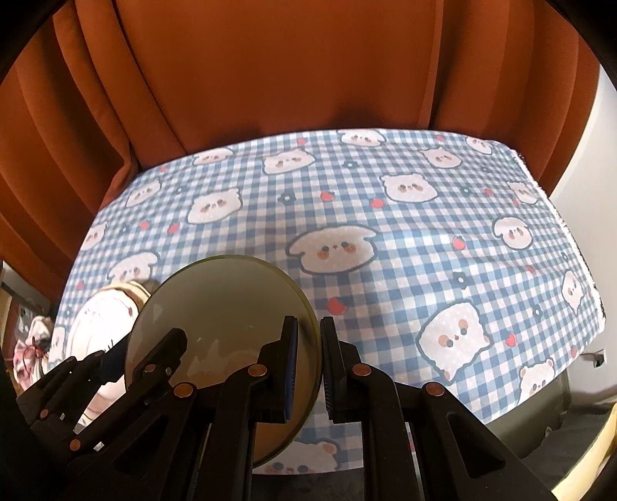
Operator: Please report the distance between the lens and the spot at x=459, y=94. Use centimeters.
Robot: 37.1 cm
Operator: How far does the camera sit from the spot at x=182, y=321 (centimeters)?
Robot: 14.1 cm
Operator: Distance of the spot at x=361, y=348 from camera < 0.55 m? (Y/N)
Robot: Y
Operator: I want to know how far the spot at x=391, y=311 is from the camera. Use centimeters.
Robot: 25.6 cm
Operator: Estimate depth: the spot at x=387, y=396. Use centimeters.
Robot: 6.3 cm
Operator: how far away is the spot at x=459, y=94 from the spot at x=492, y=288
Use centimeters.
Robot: 47.0 cm
